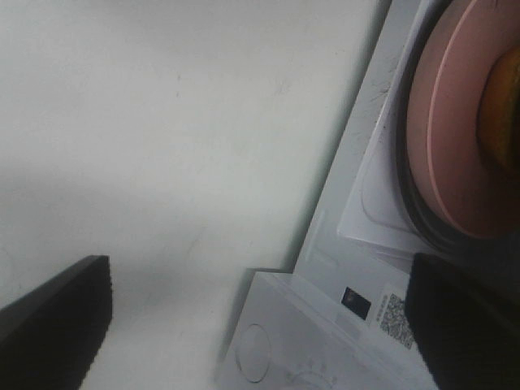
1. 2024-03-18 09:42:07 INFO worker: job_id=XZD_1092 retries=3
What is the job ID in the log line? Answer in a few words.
XZD_1092
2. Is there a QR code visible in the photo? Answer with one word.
Yes
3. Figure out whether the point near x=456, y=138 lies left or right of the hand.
It's right for the point near x=456, y=138.
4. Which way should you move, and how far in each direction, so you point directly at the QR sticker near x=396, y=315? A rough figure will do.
About 68 mm to the right and 62 mm down.
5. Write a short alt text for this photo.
A pink round dish holding an orange-brown item sits on grey equipment beside a pale, mostly empty surface.
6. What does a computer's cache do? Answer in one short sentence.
It keeps recently or often used data close at hand so it can be reached faster.
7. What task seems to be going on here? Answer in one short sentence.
A gripper seems to be moving near a dish, perhaps to handle what's in it, but the exact task isn't clear.
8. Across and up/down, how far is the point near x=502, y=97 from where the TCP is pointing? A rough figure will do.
About 186 mm to the right and 20 mm up.
